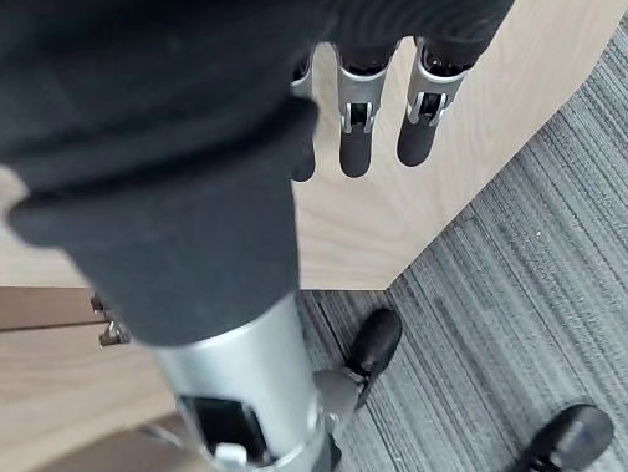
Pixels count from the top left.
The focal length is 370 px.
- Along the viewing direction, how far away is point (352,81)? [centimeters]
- 13.4 centimeters.
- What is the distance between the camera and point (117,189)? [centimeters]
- 6.7 centimeters.
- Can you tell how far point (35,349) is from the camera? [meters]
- 0.520 meters.
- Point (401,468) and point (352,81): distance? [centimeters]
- 66.6 centimeters.
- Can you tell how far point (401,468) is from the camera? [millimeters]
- 611 millimeters.
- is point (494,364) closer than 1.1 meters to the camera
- Yes.
